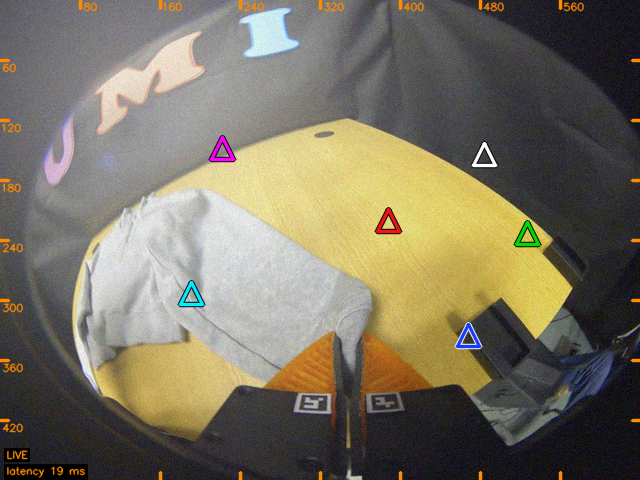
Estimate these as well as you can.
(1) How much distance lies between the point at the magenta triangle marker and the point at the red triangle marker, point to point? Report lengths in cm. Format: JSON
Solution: {"answer_cm": 59.7}
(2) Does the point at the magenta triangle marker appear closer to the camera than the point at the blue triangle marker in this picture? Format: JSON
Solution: {"answer": false}
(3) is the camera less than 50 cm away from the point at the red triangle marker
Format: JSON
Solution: {"answer": true}
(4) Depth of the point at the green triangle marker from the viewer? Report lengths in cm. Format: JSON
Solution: {"answer_cm": 20.4}
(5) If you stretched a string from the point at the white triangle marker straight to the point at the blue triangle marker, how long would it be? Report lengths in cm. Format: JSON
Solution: {"answer_cm": 70.6}
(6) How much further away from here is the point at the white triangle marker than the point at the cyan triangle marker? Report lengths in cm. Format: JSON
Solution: {"answer_cm": 28.3}
